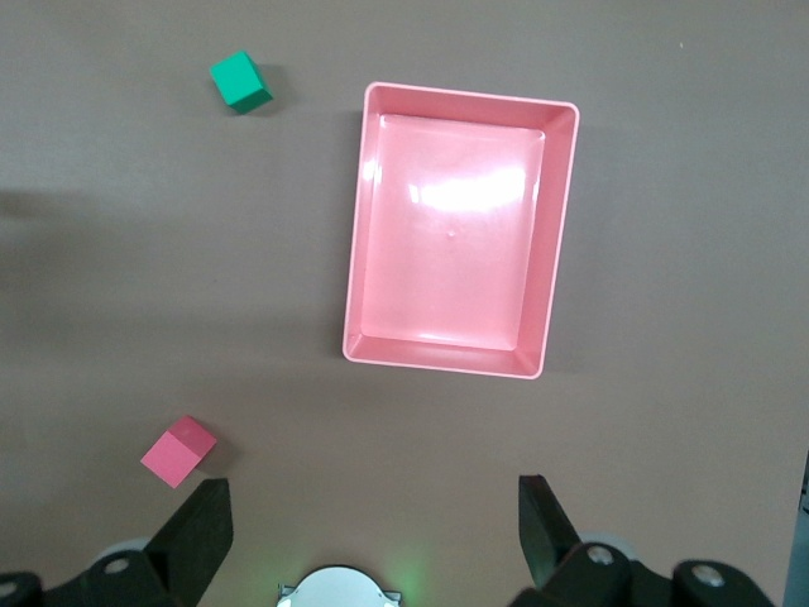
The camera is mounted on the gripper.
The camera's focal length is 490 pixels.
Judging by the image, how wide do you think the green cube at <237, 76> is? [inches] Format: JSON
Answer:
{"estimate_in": 2.1}
